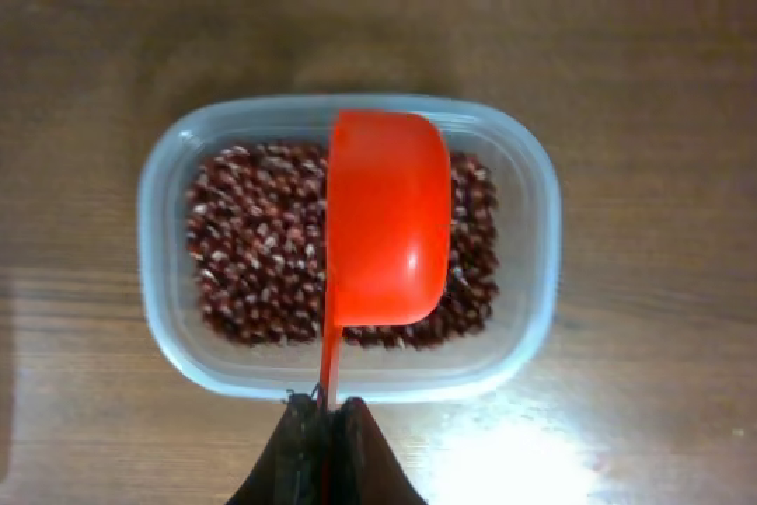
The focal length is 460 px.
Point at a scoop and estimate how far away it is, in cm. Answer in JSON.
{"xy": [390, 170], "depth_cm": 9.3}
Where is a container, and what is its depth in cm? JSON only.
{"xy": [456, 371], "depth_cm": 18.6}
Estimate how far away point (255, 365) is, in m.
0.19
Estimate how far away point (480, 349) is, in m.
0.19
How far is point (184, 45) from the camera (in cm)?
23.8
